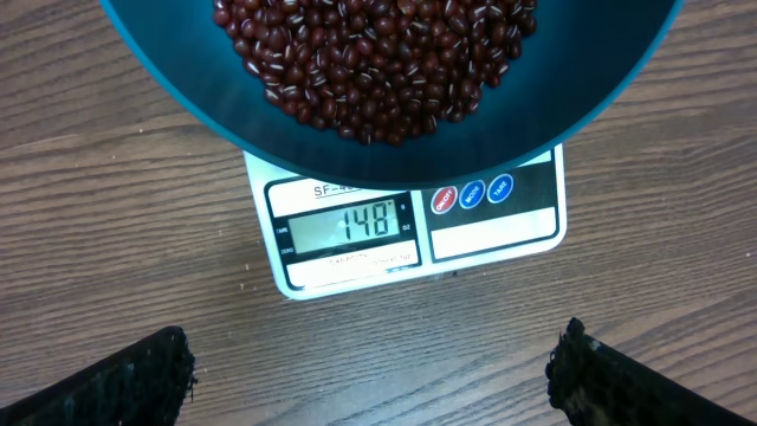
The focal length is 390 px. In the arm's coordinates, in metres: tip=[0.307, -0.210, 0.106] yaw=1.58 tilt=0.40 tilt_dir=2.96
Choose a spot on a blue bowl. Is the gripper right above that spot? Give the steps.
Blue bowl: pixel (593, 45)
Where the gripper would land: (362, 267)
Error right in the picture: about 0.073 m
Error up in the picture: about 0.087 m
Picture right, in the arm's axes = (cos(yaw), sin(yaw)) = (cos(1.58), sin(1.58)) = (-0.009, 1.000)
Picture up, in the arm's axes = (-sin(yaw), cos(yaw)) = (-1.000, -0.009)
Move = error right * picture right + error up * picture up = 0.073 * (-0.009, 1.000) + 0.087 * (-1.000, -0.009) = (-0.088, 0.072) m
Goal = tip + move = (0.307, -0.210) + (-0.088, 0.072) = (0.219, -0.138) m
Length of the move = sqrt((-0.088)^2 + 0.072^2) = 0.114 m
Lined up (within 0.02 m)? 0.114 >= 0.02, so no
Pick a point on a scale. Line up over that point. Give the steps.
Scale: pixel (353, 238)
Where the gripper would land: (362, 267)
Error right in the picture: about -0.005 m
Error up in the picture: about 0.015 m
Picture right, in the arm's axes = (cos(yaw), sin(yaw)) = (cos(1.58), sin(1.58)) = (-0.009, 1.000)
Picture up, in the arm's axes = (-sin(yaw), cos(yaw)) = (-1.000, -0.009)
Move = error right * picture right + error up * picture up = -0.005 * (-0.009, 1.000) + 0.015 * (-1.000, -0.009) = (-0.015, -0.005) m
Goal = tip + move = (0.307, -0.210) + (-0.015, -0.005) = (0.292, -0.215) m
Length of the move = sqrt((-0.015)^2 + (-0.005)^2) = 0.016 m
Lined up already (within 0.02 m)? 0.016 < 0.02, so yes
